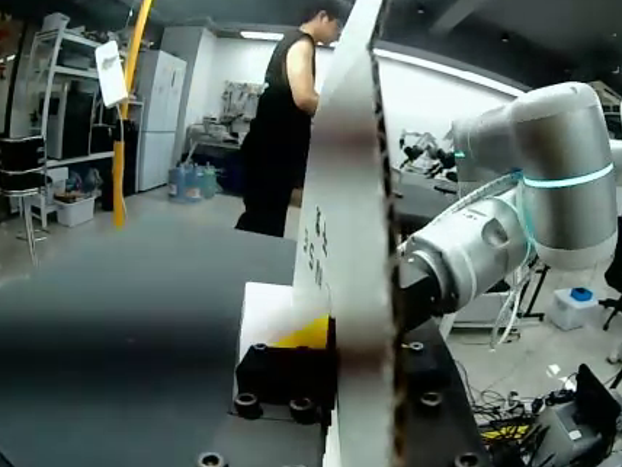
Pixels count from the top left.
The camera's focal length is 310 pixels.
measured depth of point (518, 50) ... 360 centimetres
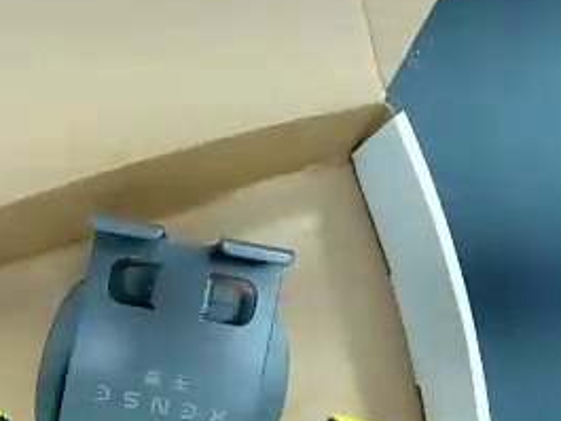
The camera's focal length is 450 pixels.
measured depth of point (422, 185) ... 12 centimetres
